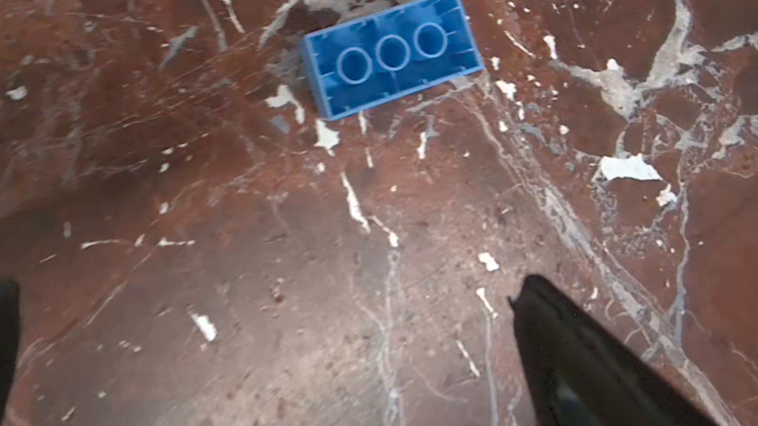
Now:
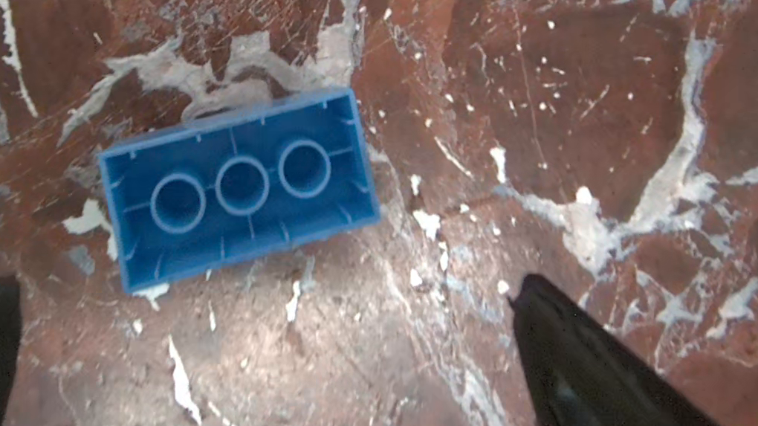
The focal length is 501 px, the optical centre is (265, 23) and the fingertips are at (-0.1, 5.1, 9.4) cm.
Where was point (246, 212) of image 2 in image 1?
[397, 69]
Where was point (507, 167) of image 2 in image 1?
[556, 48]
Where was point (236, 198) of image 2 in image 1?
[389, 60]
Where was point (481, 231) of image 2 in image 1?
[544, 92]
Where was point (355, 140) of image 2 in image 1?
[460, 19]
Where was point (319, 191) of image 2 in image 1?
[441, 53]
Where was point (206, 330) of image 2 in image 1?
[366, 167]
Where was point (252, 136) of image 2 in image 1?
[396, 21]
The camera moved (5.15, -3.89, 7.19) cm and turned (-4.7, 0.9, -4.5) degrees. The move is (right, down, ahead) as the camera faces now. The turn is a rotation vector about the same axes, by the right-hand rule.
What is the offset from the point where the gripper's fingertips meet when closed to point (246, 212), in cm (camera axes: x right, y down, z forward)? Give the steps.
In image 1: (397, 69)
Lens distortion: small
Corrected for the turn = (397, 69) rotated by (4.7, -0.9, 4.5) degrees = (386, 38)
Parallax in y = 38 - 212 = -174 px
Pixels from centre = 38 - 23 = 15 px
Depth = (focal length * move down - pixels from centre * move ahead) / parallax = (501 * (-3.89) - 15 * 7.19) / (-174) = (-1948.89 - 107.85) / (-174) = -2056.74 / (-174) = 11.8 cm
Right of the camera ≈ -0.4 cm
Down from the camera ≈ 4.2 cm
Offset = (right, down, depth) - fingertips = (-0.4, 4.2, 11.8) - (-0.1, 5.1, 9.4) = (-0.3, -0.9, 2.4) cm
Would the fingertips close on that exact spot? no
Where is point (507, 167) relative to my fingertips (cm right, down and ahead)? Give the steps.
In image 1: (556, 48)
Lens distortion: small
Corrected for the turn = (556, 48) rotated by (4.7, -0.9, 4.5) degrees = (544, 29)
Parallax in y = 29 - 167 = -138 px
Pixels from centre = 29 - 23 = 6 px
Depth = (focal length * move down - pixels from centre * move ahead) / parallax = (501 * (-3.89) - 6 * 7.19) / (-138) = (-1948.89 - 43.14) / (-138) = -1992.03 / (-138) = 14.4 cm
Right of the camera ≈ 7.0 cm
Down from the camera ≈ 3.9 cm
Offset = (right, down, depth) - fingertips = (7.0, 3.9, 14.4) - (-0.1, 5.1, 9.4) = (7.1, -1.2, 5.0) cm
Would the fingertips close on that exact spot? no
